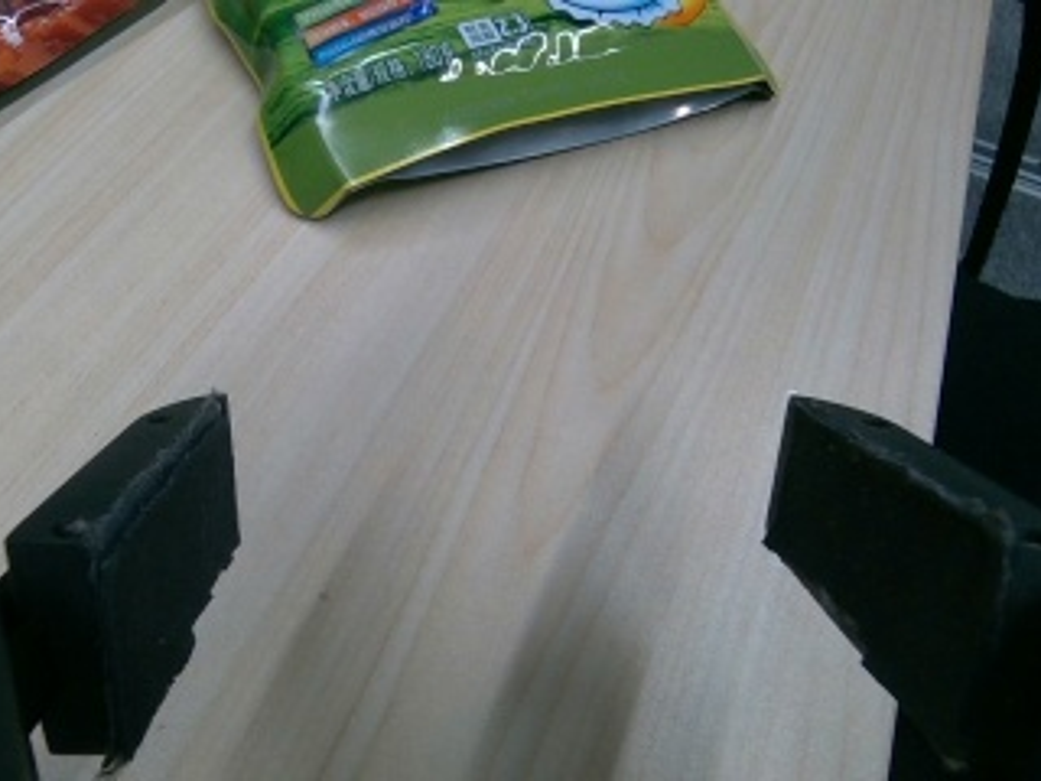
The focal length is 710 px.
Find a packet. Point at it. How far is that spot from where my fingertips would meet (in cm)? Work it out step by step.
Where the fingertips would meet: at (502, 437), depth ≈ 11.4 cm
Packet: at (414, 89), depth ≈ 16.3 cm
Ahead = object depth - fingertip depth = 16.3 - 11.4 = 4.9 cm
Right of the fingertips ≈ -1.6 cm
Down from the fingertips ≈ -7.7 cm
Distance = √(ahead² + right² + down²) = √(4.9² + (-1.6)² + (-7.7)²) = 9.3 cm
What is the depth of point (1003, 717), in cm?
6.4
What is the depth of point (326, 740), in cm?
11.5
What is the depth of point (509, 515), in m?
0.135
